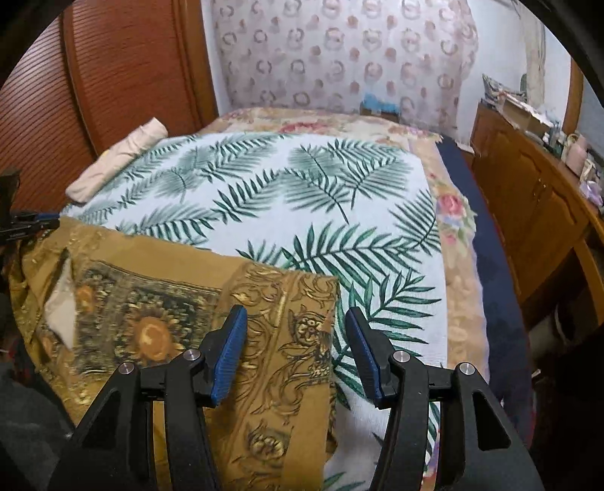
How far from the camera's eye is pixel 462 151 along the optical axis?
1506mm

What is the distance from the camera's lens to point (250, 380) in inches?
4.32

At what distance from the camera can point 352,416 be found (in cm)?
11.6

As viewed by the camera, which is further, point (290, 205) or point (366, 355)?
point (290, 205)

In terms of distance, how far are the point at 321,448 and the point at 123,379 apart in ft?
0.30

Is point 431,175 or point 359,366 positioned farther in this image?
point 431,175

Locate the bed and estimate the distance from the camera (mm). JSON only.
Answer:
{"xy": [302, 212], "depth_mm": 239}

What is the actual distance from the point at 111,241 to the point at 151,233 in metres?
0.05

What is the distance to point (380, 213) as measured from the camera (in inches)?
9.15

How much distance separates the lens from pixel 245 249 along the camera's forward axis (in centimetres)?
21.1

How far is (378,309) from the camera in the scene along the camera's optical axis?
0.17m

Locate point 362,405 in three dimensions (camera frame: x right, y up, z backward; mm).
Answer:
(42, -98, -120)

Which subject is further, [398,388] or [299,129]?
[299,129]

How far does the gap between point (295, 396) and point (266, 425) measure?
22 mm

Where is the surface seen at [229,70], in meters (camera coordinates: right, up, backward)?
(-0.652, 1.775, -1.707)

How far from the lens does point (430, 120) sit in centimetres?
152.3

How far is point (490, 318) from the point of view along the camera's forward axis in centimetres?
38.8

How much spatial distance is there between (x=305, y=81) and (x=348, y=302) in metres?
2.15
